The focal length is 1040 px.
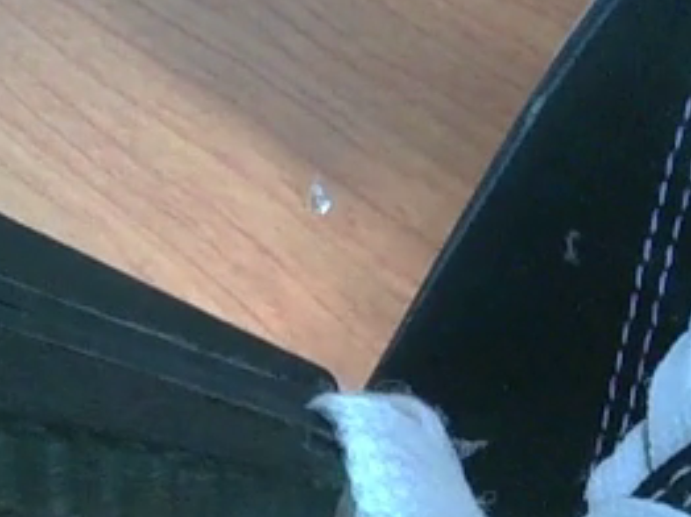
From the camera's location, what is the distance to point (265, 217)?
0.190 meters

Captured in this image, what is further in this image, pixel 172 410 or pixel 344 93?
pixel 344 93

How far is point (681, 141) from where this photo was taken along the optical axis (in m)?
0.120

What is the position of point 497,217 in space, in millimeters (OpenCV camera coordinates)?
(20, -5, 135)

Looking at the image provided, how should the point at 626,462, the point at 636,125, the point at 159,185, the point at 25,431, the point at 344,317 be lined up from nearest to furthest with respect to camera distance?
the point at 25,431 → the point at 626,462 → the point at 636,125 → the point at 344,317 → the point at 159,185

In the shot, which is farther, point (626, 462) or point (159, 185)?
point (159, 185)

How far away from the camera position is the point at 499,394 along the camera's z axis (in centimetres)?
13.0

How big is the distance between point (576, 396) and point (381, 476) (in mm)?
52

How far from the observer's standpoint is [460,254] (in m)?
0.138

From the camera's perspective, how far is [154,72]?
20.9 cm

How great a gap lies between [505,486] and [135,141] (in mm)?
115

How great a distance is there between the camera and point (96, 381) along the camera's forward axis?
7.3 centimetres

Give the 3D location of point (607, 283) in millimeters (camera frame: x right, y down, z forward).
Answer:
(31, 3, 123)

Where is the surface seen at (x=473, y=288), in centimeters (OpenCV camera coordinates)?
(1.7, 0.4, 13.5)

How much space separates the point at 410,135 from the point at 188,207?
48 millimetres

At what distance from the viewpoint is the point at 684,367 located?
0.099 meters

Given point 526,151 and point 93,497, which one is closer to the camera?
point 93,497

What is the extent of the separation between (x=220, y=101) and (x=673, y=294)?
108 mm

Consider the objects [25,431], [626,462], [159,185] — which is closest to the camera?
[25,431]

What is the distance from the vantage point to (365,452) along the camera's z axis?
0.265 feet

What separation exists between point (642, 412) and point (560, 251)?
0.073ft

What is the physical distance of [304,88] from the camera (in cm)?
18.9
